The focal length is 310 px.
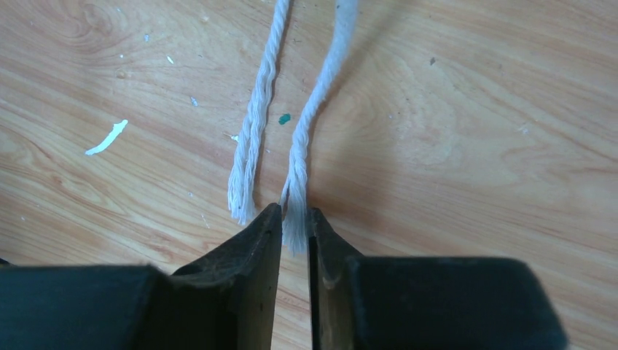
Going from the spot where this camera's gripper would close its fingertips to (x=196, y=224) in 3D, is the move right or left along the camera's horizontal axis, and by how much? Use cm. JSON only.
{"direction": "left", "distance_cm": 5.2}

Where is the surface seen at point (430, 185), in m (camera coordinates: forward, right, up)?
(0.138, 0.055, -0.005)

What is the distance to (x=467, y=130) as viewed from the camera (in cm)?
12.8

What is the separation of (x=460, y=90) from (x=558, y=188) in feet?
0.192

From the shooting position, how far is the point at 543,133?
123 millimetres

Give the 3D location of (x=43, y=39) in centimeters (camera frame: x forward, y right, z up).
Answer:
(15.0, -12.7, 6.5)

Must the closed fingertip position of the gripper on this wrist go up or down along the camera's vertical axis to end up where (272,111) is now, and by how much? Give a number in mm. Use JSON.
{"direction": "up", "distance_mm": 46}

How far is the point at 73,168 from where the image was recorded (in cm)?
17.0

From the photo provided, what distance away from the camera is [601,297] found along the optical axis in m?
0.139

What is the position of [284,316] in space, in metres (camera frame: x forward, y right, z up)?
(0.173, -0.012, -0.079)

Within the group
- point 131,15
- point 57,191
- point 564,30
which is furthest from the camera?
point 57,191

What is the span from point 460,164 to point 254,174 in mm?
92

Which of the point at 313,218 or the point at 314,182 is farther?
the point at 314,182

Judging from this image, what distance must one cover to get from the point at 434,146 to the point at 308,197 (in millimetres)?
61

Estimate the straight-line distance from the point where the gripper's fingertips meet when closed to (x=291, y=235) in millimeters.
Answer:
15

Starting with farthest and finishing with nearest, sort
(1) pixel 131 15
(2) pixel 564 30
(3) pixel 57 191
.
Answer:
(3) pixel 57 191 → (1) pixel 131 15 → (2) pixel 564 30

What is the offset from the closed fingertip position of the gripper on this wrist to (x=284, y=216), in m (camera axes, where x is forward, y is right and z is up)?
(0.005, -0.005, -0.003)

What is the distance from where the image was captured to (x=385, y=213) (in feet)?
0.476

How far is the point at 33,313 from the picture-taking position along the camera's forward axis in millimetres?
31

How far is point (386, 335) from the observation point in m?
0.030

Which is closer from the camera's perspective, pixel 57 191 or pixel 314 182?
pixel 314 182

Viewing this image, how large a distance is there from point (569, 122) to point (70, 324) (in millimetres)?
158

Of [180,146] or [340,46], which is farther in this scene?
[180,146]

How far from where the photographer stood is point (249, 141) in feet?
0.470

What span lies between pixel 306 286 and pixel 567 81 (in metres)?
0.144

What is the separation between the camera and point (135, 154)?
16.0 centimetres

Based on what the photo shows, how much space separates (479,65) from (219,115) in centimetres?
11.1
